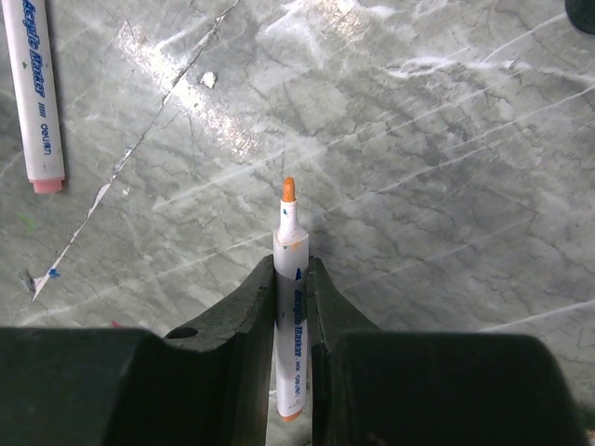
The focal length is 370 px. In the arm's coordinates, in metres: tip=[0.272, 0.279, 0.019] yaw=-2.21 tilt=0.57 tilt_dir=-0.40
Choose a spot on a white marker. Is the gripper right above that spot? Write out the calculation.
White marker: pixel (290, 239)
Spot straight below the gripper: (291, 266)
Error right in the image: about 0.003 m
Error up in the image: about 0.019 m
Image right, in the arm's axes = (cos(yaw), sin(yaw)) = (cos(-2.21), sin(-2.21)) = (-0.597, -0.803)
Image up, in the arm's axes = (-sin(yaw), cos(yaw)) = (0.803, -0.597)
Move = error right * image right + error up * image up = 0.003 * (-0.597, -0.803) + 0.019 * (0.803, -0.597) = (0.013, -0.014) m
Goal = tip + move = (0.272, 0.279) + (0.013, -0.014) = (0.285, 0.265) m
Length of the move = sqrt(0.013^2 + (-0.014)^2) = 0.019 m
Lined up (within 0.02 m)? 0.019 < 0.02, so yes
